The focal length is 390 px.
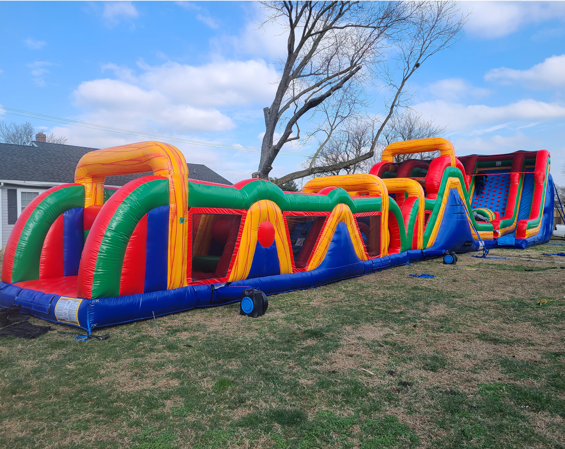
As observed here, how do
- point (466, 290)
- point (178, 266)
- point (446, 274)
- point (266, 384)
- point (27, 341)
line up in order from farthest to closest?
point (446, 274)
point (466, 290)
point (178, 266)
point (27, 341)
point (266, 384)

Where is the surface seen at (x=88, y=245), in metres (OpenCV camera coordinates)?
(-2.10, 0.23, 4.25)

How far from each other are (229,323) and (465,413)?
2.73 metres

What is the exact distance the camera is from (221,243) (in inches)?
281

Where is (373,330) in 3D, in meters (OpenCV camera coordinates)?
(1.01, 1.17, 4.35)

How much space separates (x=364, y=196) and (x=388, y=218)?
0.97 meters

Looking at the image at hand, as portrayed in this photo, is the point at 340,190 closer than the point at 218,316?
No

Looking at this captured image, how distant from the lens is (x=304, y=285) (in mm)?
6504

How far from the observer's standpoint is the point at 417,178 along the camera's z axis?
11.4 m

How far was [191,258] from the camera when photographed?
5066 millimetres

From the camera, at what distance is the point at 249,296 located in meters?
4.87

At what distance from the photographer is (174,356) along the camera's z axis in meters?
3.55

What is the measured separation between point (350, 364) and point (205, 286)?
2.43 m

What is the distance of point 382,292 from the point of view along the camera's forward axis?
6.37 m

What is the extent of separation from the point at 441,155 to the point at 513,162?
5153 mm

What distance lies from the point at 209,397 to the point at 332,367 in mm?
1084

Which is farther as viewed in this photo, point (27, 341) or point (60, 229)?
point (60, 229)

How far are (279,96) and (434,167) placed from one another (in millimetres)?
6385

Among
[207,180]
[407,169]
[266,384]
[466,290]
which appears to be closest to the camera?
[266,384]

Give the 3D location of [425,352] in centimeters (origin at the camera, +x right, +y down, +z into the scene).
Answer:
(133, 119, 366)

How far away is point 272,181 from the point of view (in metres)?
18.3

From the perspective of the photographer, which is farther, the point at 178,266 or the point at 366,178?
the point at 366,178

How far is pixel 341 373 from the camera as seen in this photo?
3.18 meters
